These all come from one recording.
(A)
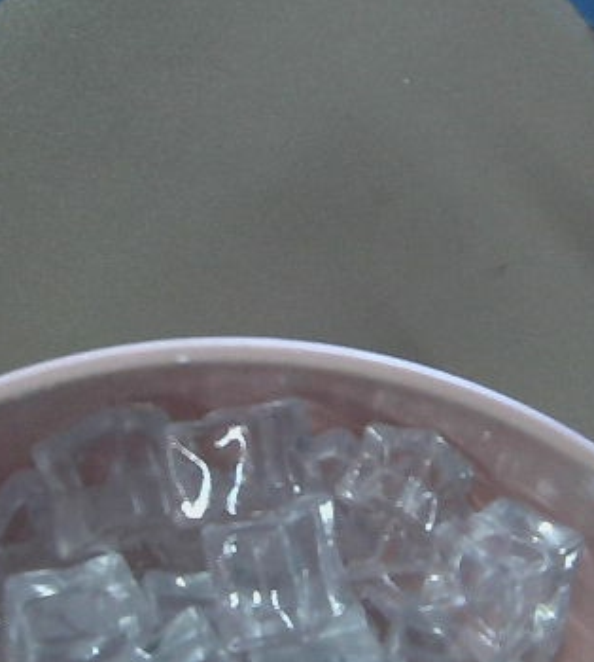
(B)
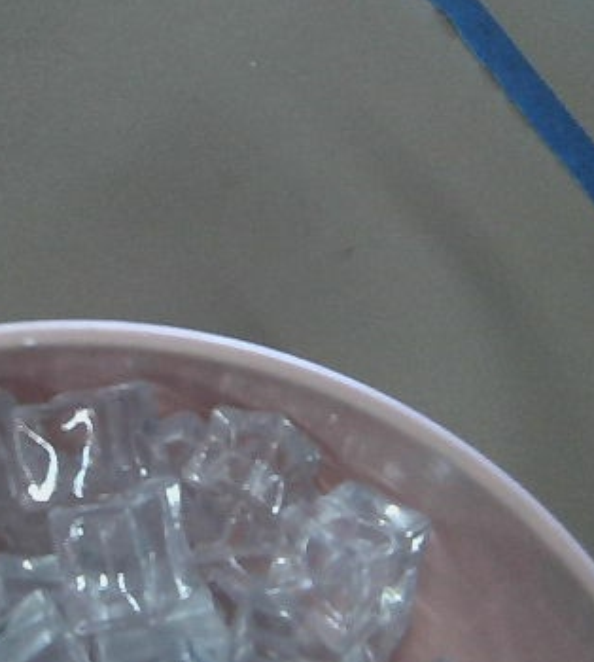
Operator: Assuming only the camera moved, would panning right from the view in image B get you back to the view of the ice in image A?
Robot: no
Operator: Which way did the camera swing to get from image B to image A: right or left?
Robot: left
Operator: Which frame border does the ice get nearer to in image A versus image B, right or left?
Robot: right
